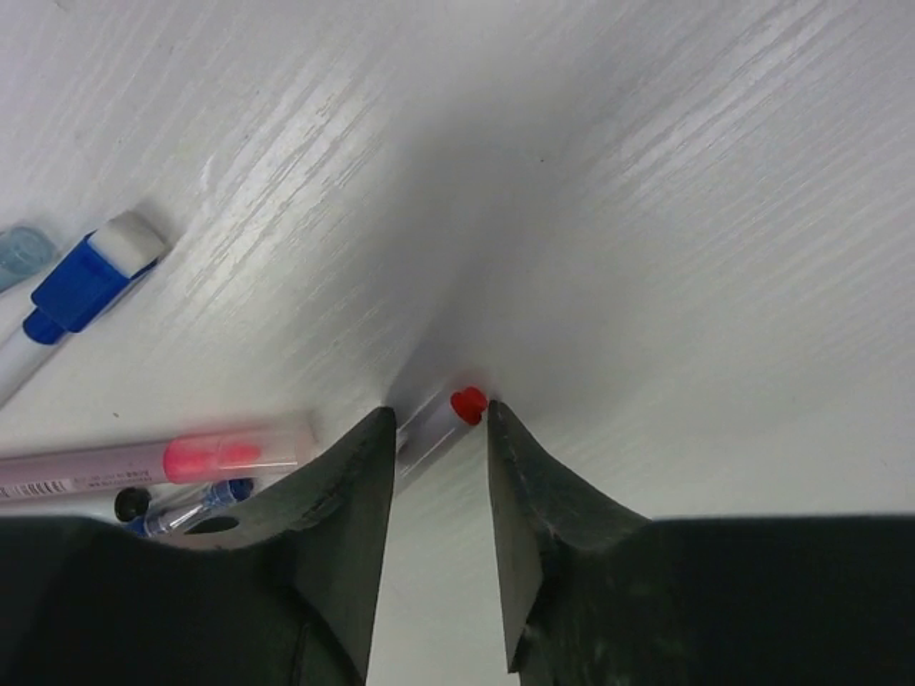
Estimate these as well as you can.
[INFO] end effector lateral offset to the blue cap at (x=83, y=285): 3.1 inches to the left.
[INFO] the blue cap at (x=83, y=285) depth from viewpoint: 4.9 inches.
